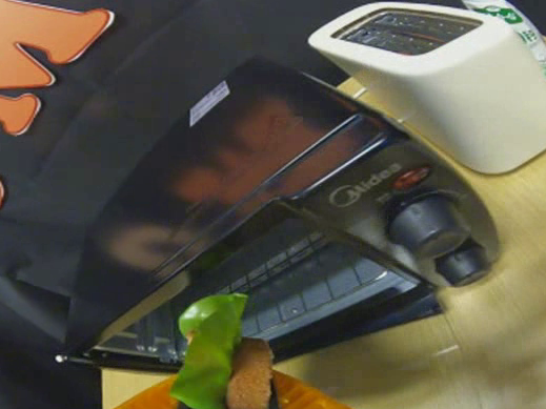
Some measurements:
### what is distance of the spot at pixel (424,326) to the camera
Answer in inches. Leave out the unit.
9.2

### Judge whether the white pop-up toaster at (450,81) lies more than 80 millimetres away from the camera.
Yes

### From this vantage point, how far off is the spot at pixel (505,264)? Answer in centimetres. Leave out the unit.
21.3

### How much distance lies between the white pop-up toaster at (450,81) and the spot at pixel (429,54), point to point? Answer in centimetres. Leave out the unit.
2.3

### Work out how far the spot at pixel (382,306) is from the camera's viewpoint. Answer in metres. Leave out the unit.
0.245

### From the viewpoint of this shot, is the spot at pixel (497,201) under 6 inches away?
No

